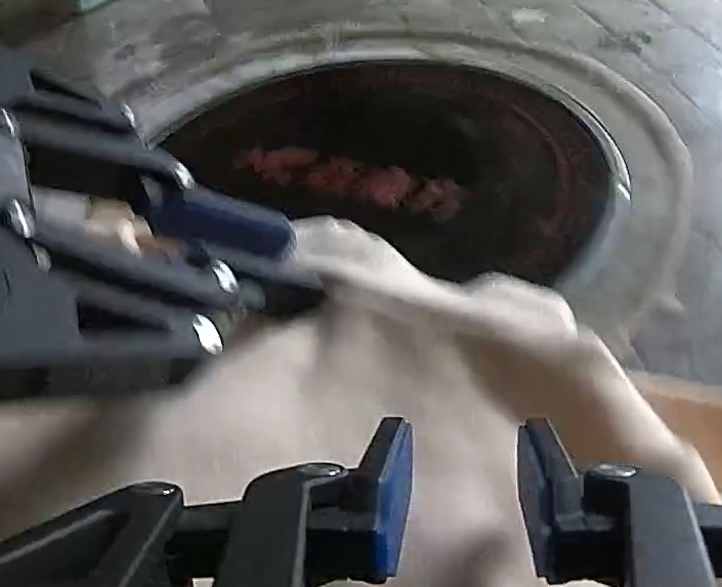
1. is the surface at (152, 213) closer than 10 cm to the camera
no
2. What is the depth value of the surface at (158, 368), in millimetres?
Around 180 mm.
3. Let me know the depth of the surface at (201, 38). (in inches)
The depth is 18.7 in.
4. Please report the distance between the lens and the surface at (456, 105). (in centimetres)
The surface at (456, 105) sits about 36.9 cm away.
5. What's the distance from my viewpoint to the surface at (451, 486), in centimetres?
16.9 cm or so.
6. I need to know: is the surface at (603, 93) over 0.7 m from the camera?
no
